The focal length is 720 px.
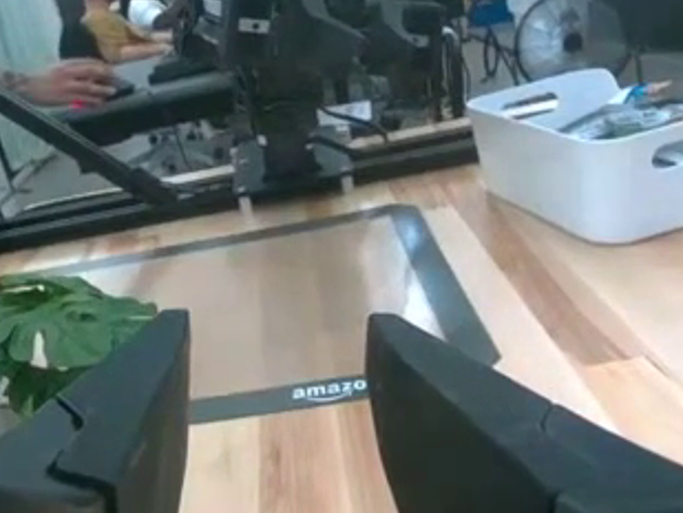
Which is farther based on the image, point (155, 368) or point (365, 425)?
point (365, 425)

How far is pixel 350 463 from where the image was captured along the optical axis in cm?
37.1

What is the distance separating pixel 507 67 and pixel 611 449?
3902 mm

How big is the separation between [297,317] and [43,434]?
45.4 centimetres

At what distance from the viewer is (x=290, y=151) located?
0.734 metres

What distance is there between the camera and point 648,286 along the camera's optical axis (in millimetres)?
490

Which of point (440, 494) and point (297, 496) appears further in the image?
point (297, 496)

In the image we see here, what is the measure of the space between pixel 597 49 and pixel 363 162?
10.969 ft

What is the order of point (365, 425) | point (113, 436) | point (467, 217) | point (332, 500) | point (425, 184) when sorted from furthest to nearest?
point (425, 184) > point (467, 217) > point (365, 425) > point (332, 500) > point (113, 436)

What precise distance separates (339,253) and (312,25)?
186mm

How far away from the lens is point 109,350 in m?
0.261

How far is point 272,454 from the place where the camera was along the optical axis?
38.5 centimetres

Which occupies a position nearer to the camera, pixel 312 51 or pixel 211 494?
pixel 211 494

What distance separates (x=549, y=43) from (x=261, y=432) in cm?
364.9

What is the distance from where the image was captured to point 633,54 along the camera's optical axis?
3.911 meters

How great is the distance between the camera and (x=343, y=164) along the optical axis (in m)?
0.735

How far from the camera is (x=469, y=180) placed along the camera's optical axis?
71.0cm

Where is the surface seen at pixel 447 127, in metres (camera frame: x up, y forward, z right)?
(0.144, 0.820, 0.113)

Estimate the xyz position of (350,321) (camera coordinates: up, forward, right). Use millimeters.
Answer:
(-44, 501, 4)

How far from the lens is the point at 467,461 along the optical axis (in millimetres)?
77

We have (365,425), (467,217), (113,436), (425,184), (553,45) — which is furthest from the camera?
(553,45)

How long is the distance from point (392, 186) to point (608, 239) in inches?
9.40

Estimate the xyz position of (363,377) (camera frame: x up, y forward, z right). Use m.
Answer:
(-0.071, 0.439, 0.011)
